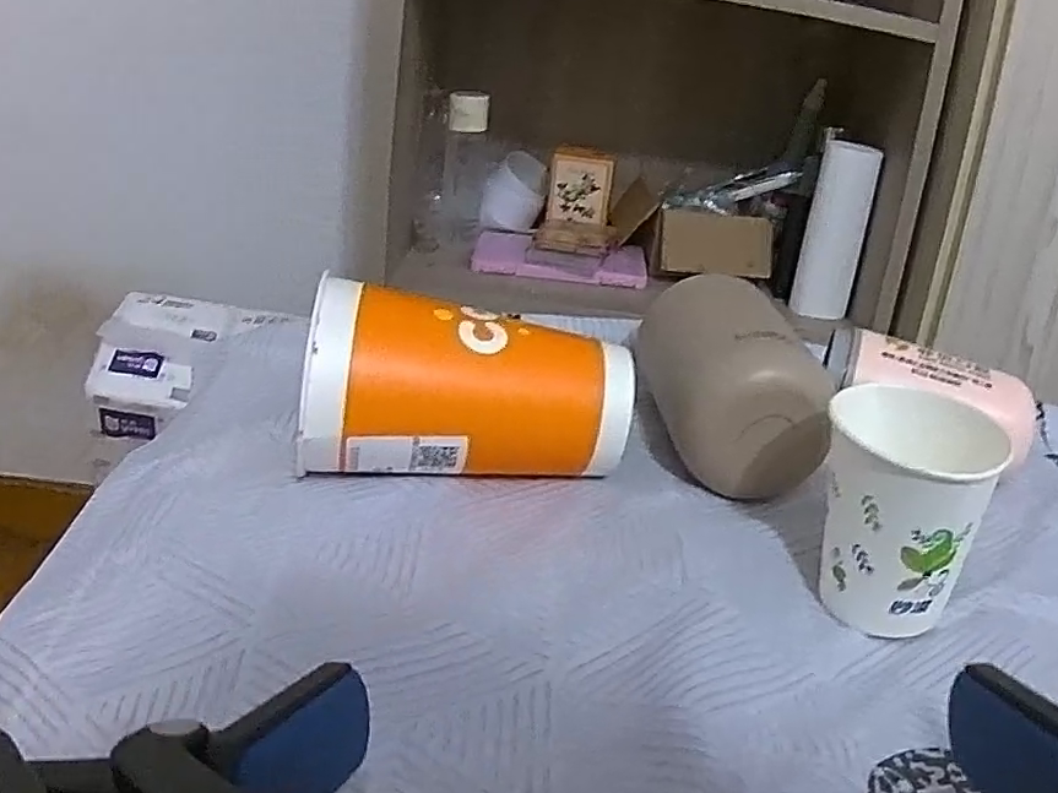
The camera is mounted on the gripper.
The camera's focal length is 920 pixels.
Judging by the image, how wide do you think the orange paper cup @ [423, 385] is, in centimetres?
~7.0 centimetres
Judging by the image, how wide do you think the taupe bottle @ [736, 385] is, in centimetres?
~7.3 centimetres
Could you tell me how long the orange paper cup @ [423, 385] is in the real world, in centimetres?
~13.8 centimetres
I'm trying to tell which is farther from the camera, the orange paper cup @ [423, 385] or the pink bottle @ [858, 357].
the pink bottle
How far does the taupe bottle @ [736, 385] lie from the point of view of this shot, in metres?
~0.390 metres
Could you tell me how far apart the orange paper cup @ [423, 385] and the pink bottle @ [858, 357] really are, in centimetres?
~21.8 centimetres
